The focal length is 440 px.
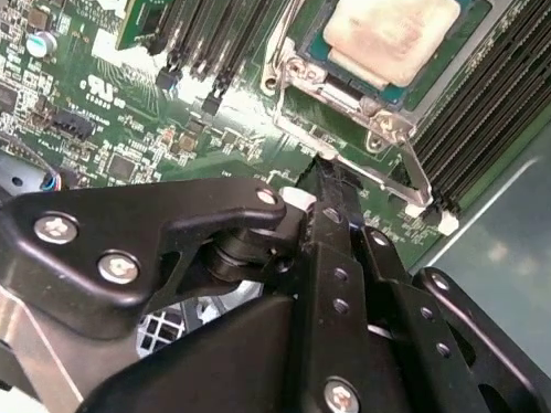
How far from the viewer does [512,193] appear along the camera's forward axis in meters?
0.200

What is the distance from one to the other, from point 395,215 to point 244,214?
13.9 cm

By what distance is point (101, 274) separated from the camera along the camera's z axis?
6.7 cm

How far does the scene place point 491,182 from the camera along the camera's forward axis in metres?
0.210

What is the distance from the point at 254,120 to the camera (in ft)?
0.662

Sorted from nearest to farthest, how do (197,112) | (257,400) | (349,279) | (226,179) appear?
(257,400), (349,279), (226,179), (197,112)

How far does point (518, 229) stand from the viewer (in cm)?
18.7

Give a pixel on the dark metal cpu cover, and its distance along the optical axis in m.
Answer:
(302, 71), 0.181 m

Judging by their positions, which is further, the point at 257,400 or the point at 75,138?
the point at 75,138

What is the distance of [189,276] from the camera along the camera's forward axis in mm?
105

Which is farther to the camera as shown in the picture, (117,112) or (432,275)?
(117,112)

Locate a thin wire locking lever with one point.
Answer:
(420, 182)

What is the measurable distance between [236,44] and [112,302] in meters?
0.142

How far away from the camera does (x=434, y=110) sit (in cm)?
19.4

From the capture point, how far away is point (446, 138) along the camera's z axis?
19.9cm

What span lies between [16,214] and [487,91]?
18.4 centimetres

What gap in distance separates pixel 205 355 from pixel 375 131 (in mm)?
152

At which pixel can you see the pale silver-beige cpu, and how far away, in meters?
(393, 13), 0.166 meters

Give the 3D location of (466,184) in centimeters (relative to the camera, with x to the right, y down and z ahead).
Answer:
(9.4, -1.1, 21.0)

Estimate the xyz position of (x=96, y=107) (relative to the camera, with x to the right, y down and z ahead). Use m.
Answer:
(-0.081, -0.045, 0.203)
